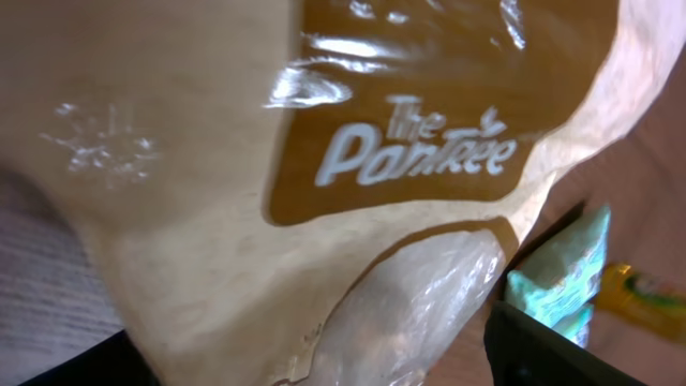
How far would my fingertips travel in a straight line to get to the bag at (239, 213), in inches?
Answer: about 2.5 in
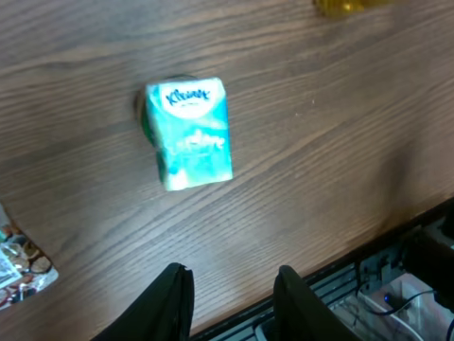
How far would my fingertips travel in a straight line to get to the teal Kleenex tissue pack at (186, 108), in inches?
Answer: about 5.3 in
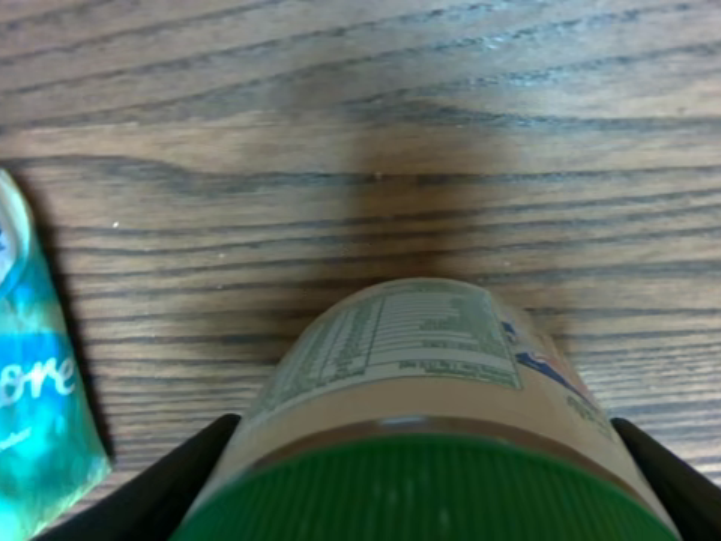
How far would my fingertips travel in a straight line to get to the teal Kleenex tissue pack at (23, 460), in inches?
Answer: about 3.0 in
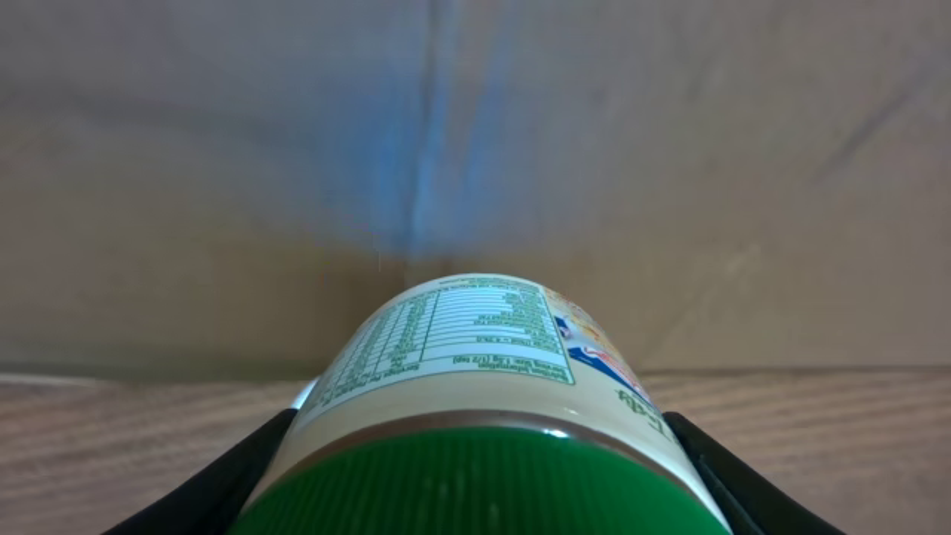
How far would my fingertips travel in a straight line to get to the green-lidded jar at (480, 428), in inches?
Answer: about 1.5 in
